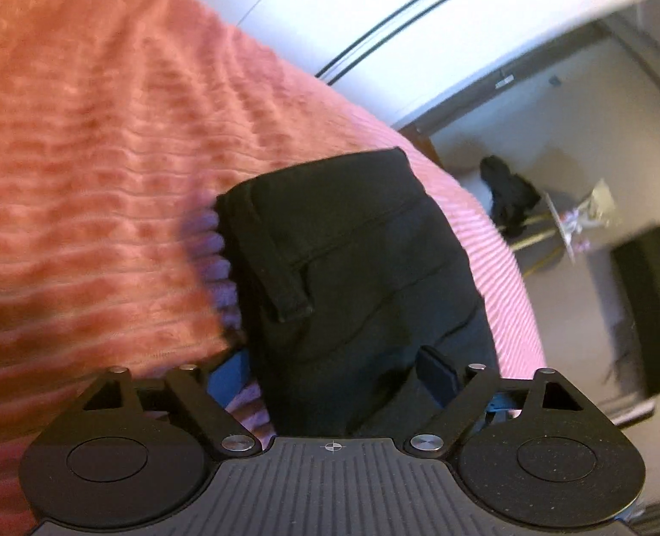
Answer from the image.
Q: please estimate depth for point (581, 290)
[m]
A: 1.77
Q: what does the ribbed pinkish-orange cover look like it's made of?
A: it looks like a soft, plush fabric.
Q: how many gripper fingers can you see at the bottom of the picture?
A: there are two, one on the left and one on the right.
Q: How far away from the viewer does the dark garment near (506, 195) sit in m?
A: 1.95
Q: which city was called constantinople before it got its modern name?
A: that was istanbul, in turkey.
Q: I want to know how far point (542, 52) is from the camera. [m]
A: 2.04
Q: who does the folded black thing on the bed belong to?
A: can't tell from the photo
Q: Is point (576, 184) nearer the camera than point (436, 42), or is it the reverse?
A: point (436, 42)
